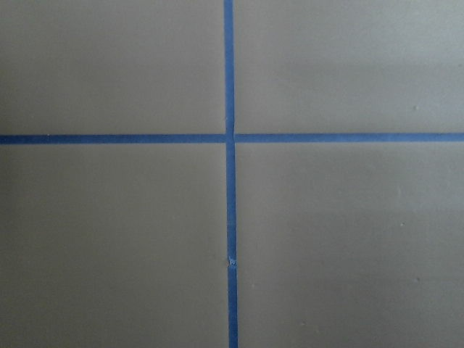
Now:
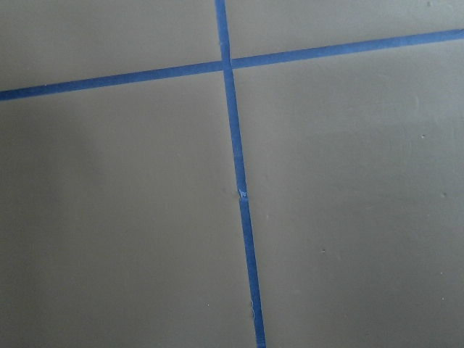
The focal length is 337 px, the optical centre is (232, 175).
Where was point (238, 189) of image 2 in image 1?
[227, 256]
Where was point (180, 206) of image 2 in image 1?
[168, 268]
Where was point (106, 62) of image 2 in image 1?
[113, 121]
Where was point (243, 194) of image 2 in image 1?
[232, 262]
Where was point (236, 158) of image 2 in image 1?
[229, 227]
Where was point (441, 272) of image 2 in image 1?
out of view
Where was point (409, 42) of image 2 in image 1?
[396, 138]
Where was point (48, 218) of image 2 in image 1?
[30, 268]
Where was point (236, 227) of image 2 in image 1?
[222, 294]
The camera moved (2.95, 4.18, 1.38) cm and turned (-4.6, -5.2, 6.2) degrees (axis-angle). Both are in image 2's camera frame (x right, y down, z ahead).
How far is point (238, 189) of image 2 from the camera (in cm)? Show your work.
Same point in image 1: (227, 256)
Lens distortion: small
Corrected for the turn = (227, 256) rotated by (4.6, 5.2, -6.2) degrees = (265, 227)
Shift in y = 227 − 189 = 38 px
Pixels from centre = 227 − 175 = 52 px
Depth = (focal length × move down − pixels from centre × move ahead) / shift = (337 × 4.18 − 52 × 1.38) / 38 = (1408.66 − 71.76) / 38 = 1336.9 / 38 = 35.2 cm
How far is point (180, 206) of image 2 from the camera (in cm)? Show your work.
Same point in image 1: (168, 268)
Lens distortion: small
Corrected for the turn = (168, 268) rotated by (4.6, 5.2, -6.2) degrees = (209, 243)
Shift in y = 243 − 206 = 37 px
Pixels from centre = 243 − 175 = 68 px
Depth = (focal length × move down − pixels from centre × move ahead) / shift = (337 × 4.18 − 68 × 1.38) / 37 = (1408.66 − 93.84) / 37 = 1314.82 / 37 = 35.5 cm
